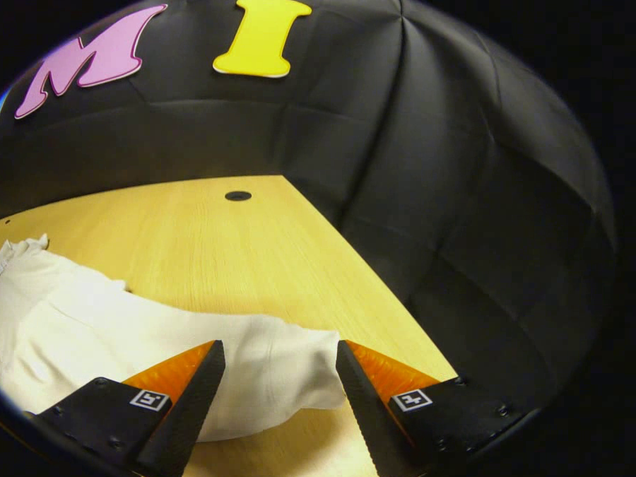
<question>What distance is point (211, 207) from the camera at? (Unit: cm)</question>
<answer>36.5 cm</answer>
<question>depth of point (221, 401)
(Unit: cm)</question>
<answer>10.6 cm</answer>
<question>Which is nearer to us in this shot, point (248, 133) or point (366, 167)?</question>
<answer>point (248, 133)</answer>
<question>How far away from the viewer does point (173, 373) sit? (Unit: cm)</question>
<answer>7.5 cm</answer>
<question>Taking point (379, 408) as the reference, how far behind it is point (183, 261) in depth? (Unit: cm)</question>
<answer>16.5 cm</answer>
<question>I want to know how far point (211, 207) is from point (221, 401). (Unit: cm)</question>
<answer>34.6 cm</answer>
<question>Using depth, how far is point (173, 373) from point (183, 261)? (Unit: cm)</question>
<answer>18.3 cm</answer>
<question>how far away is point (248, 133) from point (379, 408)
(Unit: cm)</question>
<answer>57.1 cm</answer>
